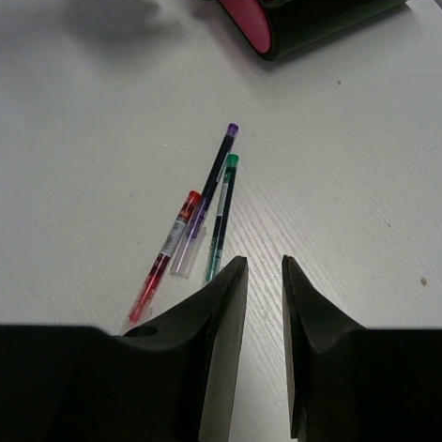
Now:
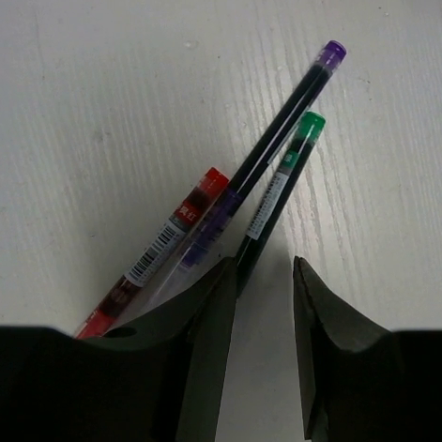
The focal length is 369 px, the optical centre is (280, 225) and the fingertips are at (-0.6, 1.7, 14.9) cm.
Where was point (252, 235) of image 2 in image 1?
[219, 214]
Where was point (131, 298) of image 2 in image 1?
[166, 264]
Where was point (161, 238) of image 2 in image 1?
[174, 228]
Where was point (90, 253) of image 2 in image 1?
[139, 250]
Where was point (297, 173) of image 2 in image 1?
[232, 181]
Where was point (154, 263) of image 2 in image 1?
[173, 242]
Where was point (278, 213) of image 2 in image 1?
[229, 203]
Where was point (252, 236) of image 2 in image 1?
[219, 215]
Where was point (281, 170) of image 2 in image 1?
[224, 182]
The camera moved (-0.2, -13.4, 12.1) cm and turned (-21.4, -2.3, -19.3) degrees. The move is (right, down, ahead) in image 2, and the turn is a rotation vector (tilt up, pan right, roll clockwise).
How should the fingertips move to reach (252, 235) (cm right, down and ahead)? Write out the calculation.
In image 1: (219, 214)
Lens distortion: small
Corrected for the turn = (219, 214) rotated by (21.4, 2.3, 19.3) degrees = (261, 51)
Parallax in y = 51 − 235 = -184 px
Pixels from centre = 51 − 225 = -174 px
Depth = (focal length × move down − pixels from centre × move ahead) ÷ parallax = (369 × (-13.4) − (-174) × 12.1) ÷ (-184) = (-4944.6 − (-2105.4)) ÷ (-184) = -2839.2 ÷ (-184) = 15.4 cm
Right of the camera = (x − centre x) × depth ÷ focal length = (252 − 280) × 15.4 ÷ 369 = -1.2 cm
Down from the camera = (y − centre y) × depth ÷ focal length = (235 − 225) × 15.4 ÷ 369 = 0.4 cm
Offset = (right, down, depth) − fingertips = (-1.2, 0.4, 15.4) − (-0.6, 1.7, 14.9) = (-0.6, -1.3, 0.5) cm
Is that point where the fingertips would close? maybe
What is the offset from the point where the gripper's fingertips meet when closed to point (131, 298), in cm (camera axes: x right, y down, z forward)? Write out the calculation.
In image 1: (166, 264)
Lens distortion: small
Corrected for the turn = (166, 264) rotated by (21.4, 2.3, 19.3) degrees = (194, 87)
Parallax in y = 87 − 298 = -211 px
Pixels from centre = 87 − 225 = -138 px
Depth = (focal length × move down − pixels from centre × move ahead) ÷ parallax = (369 × (-13.4) − (-138) × 12.1) ÷ (-211) = (-4944.6 − (-1669.8)) ÷ (-211) = -3274.8 ÷ (-211) = 15.5 cm
Right of the camera = (x − centre x) × depth ÷ focal length = (131 − 280) × 15.5 ÷ 369 = -6.3 cm
Down from the camera = (y − centre y) × depth ÷ focal length = (298 − 225) × 15.5 ÷ 369 = 3.1 cm
Offset = (right, down, depth) − fingertips = (-6.3, 3.1, 15.5) − (-0.6, 1.7, 14.9) = (-5.7, 1.4, 0.6) cm
Is that point where the fingertips would close? no
